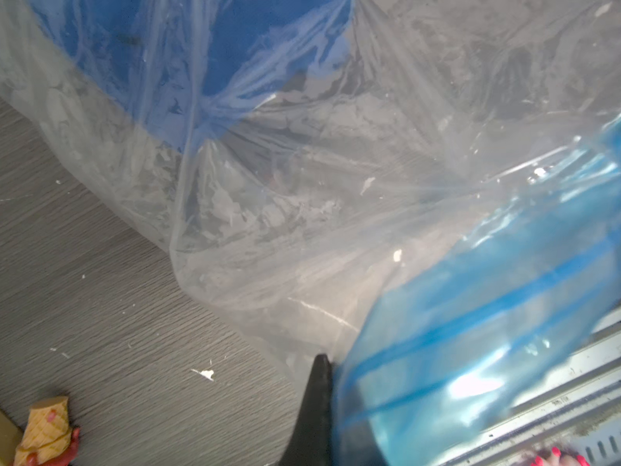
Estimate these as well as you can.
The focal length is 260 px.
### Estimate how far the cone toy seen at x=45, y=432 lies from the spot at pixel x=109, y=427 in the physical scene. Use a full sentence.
The actual distance between the spot at pixel x=109, y=427 and the cone toy seen at x=45, y=432 is close to 4.1 cm.

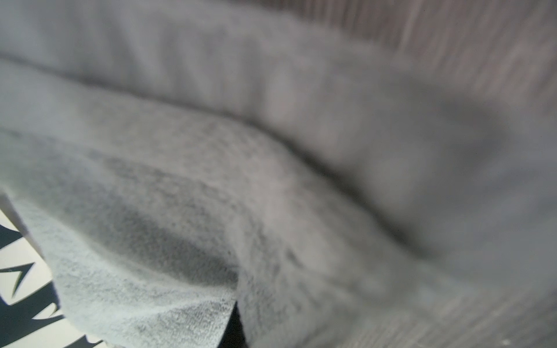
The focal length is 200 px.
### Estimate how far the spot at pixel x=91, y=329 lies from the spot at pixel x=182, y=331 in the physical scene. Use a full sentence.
The actual distance between the spot at pixel x=182, y=331 and the spot at pixel x=91, y=329 is close to 6.4 cm.

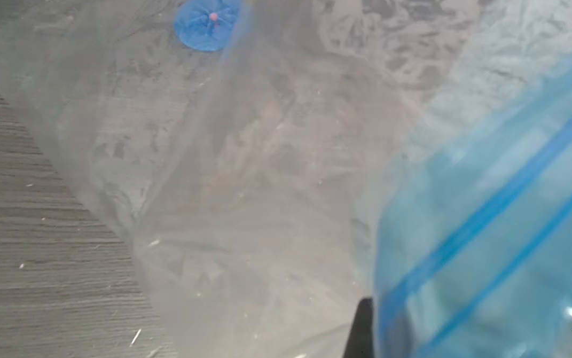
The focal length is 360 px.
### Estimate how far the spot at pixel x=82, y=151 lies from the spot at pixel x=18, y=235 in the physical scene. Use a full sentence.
The actual distance between the spot at pixel x=18, y=235 and the spot at pixel x=82, y=151 is close to 5.8 cm.

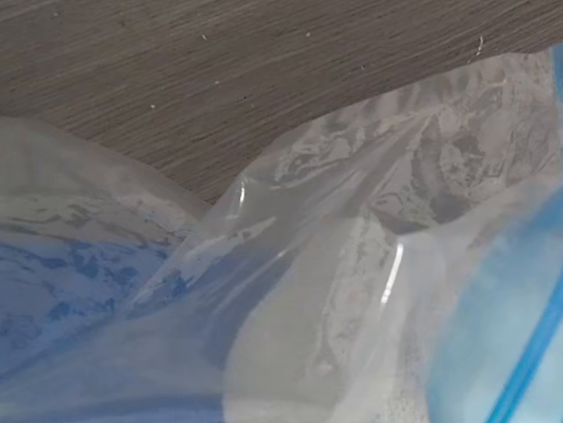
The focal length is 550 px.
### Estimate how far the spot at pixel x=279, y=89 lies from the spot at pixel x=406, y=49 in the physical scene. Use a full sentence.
The actual distance between the spot at pixel x=406, y=49 and the spot at pixel x=279, y=89 is close to 7.7 cm.

